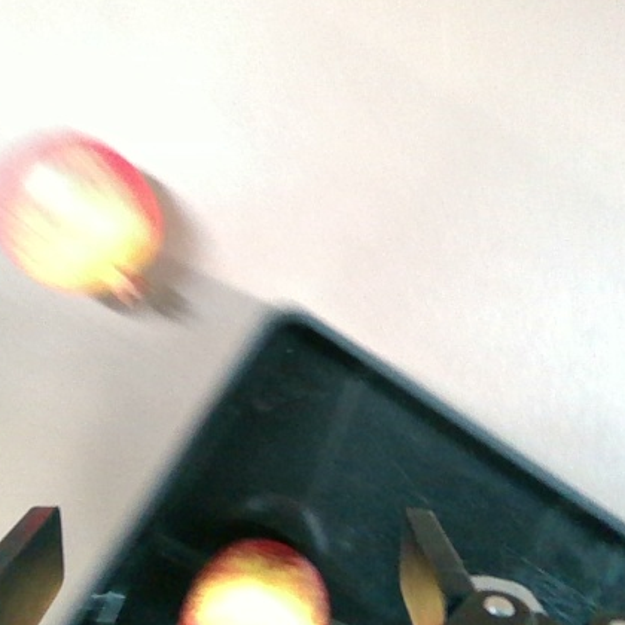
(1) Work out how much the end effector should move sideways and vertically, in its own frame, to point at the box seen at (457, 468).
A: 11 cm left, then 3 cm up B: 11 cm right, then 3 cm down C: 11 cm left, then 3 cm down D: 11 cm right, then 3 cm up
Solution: B
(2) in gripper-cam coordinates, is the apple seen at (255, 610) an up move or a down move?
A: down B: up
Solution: A
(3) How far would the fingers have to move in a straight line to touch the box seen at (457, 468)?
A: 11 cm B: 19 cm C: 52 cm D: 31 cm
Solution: B
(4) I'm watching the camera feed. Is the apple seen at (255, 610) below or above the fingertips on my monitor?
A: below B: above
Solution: A
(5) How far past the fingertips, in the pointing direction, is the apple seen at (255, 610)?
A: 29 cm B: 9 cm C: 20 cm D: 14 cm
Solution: B
